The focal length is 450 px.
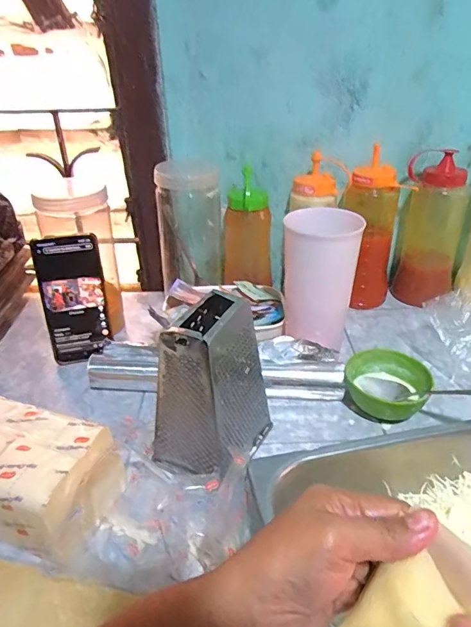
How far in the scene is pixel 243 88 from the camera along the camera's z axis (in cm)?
61.0

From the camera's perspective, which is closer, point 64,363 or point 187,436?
point 187,436

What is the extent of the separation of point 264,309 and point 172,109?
0.30 metres

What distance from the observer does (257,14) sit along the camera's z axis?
1.857 feet

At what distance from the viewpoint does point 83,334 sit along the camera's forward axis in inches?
23.35

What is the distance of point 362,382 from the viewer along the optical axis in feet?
1.76

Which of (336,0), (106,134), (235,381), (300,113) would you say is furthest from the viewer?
(106,134)

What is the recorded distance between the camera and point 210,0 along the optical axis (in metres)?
0.56

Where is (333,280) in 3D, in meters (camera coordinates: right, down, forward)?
(0.111, -0.038, 0.513)

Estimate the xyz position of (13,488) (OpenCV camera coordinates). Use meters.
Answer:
(-0.171, 0.135, 0.349)

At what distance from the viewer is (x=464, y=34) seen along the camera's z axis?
58.0 centimetres

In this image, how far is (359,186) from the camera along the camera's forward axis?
2.067 feet

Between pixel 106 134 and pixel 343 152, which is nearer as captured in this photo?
pixel 343 152

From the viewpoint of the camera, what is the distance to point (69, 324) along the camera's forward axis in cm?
58.3

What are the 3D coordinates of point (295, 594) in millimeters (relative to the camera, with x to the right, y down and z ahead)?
(29, 135, 216)

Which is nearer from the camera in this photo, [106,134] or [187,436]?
[187,436]

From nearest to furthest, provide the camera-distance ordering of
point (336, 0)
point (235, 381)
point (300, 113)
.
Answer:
point (235, 381) < point (336, 0) < point (300, 113)

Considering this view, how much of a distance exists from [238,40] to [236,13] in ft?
0.10

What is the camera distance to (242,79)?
604 mm

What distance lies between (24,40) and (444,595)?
0.78 meters

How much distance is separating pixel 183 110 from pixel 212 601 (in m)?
0.58

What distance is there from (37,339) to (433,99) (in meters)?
0.65

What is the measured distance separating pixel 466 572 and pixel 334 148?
22.20 inches
